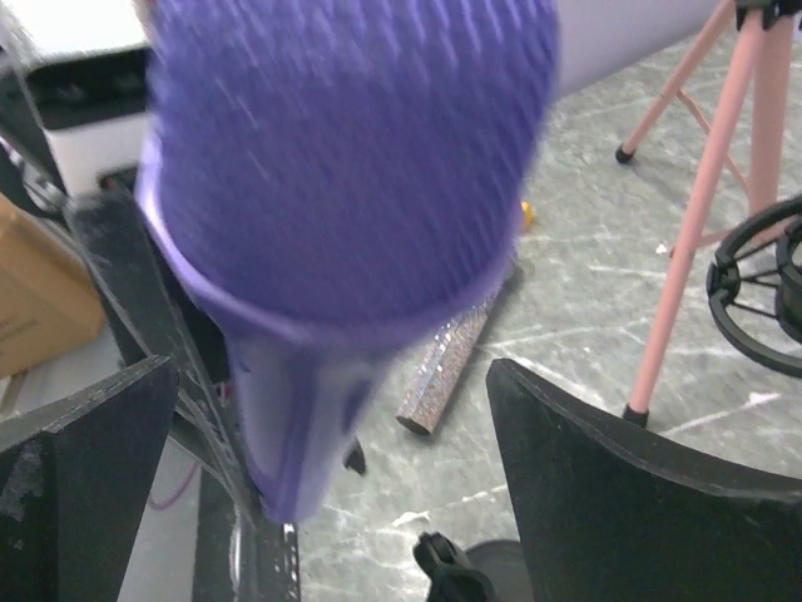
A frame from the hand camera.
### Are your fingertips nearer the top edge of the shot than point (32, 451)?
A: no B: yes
B: yes

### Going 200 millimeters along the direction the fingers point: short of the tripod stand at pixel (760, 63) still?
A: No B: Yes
B: Yes

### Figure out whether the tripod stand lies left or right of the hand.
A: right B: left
A: right

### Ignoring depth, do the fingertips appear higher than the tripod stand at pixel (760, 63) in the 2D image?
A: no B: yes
A: no

